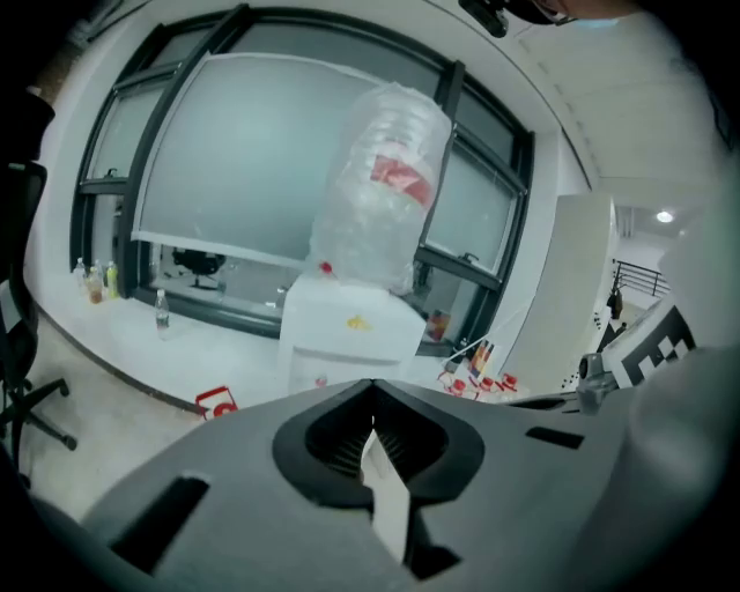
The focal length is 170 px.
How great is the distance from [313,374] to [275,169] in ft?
2.975

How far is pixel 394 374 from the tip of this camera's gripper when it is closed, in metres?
0.319

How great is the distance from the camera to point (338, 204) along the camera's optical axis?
0.312 m

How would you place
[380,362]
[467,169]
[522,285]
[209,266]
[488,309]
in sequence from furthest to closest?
[488,309] > [522,285] > [467,169] > [209,266] > [380,362]

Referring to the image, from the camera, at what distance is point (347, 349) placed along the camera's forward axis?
32.4cm

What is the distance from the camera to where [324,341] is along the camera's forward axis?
0.310 m

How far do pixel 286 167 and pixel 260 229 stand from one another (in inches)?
13.03

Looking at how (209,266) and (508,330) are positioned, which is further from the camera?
(508,330)

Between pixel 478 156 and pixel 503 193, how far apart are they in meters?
0.388

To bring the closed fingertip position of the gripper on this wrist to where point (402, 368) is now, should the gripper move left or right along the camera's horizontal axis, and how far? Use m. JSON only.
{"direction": "right", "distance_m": 0.069}

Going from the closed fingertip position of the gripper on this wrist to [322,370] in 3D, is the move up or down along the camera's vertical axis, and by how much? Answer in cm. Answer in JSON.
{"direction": "down", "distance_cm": 11.4}

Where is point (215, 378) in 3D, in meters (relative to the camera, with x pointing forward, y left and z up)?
(0.480, 0.566, -0.307)

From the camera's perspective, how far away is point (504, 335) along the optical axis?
42.54 inches

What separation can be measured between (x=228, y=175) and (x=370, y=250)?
89.6 centimetres

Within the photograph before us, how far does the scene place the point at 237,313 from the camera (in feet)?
2.735

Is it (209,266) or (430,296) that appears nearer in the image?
(209,266)

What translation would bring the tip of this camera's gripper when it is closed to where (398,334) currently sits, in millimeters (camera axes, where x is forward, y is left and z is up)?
(235, -50, -27)

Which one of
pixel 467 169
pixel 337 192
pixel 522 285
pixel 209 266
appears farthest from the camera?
pixel 522 285

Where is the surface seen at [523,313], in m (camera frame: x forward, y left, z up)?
(0.986, -1.071, -0.131)

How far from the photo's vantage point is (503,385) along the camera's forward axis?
809 millimetres

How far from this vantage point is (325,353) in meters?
0.336

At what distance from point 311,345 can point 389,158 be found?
0.382 meters

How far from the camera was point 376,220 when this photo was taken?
0.318 metres

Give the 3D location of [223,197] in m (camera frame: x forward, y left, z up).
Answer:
(0.640, 0.716, 0.483)

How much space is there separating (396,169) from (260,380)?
785 millimetres

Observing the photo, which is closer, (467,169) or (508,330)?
(467,169)

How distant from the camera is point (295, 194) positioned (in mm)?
740
